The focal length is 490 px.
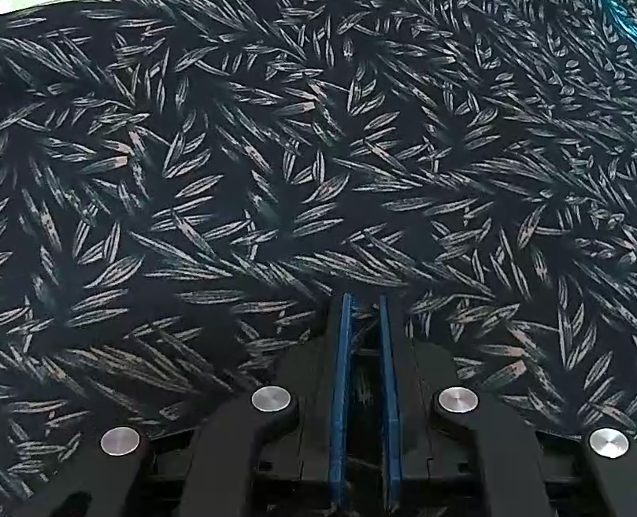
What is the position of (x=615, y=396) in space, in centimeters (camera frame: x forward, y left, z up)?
(11.8, -8.3, -4.3)

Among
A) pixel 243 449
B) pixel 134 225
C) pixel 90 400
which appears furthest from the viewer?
pixel 134 225

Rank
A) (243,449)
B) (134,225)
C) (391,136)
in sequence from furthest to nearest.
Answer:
(391,136) > (134,225) > (243,449)

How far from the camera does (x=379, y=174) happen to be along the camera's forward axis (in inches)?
5.63

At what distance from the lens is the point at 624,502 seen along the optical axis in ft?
0.172

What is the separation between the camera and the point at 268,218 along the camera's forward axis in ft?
0.429

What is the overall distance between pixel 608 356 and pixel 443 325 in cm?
5.3

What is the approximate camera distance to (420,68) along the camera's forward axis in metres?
0.168

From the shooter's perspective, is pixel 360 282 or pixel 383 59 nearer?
pixel 360 282

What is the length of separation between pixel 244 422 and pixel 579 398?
0.303 feet

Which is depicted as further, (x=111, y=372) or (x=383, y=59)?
(x=383, y=59)

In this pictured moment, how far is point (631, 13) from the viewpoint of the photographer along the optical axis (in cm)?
24.8

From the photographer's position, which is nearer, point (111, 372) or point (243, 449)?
point (243, 449)

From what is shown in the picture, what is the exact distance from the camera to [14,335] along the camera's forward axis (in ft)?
0.343

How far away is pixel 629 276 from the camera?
5.40 inches

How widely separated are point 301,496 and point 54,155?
115 millimetres

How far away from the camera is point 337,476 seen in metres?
0.070

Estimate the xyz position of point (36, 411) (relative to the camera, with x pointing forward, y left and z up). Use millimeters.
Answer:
(98, 67, -38)

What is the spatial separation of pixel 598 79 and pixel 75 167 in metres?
0.231

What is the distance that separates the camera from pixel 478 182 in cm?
14.7

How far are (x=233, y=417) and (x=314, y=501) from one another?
0.76 inches

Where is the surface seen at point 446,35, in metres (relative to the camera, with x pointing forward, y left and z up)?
(0.180, -0.052, 0.091)

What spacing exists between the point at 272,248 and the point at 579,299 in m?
0.091
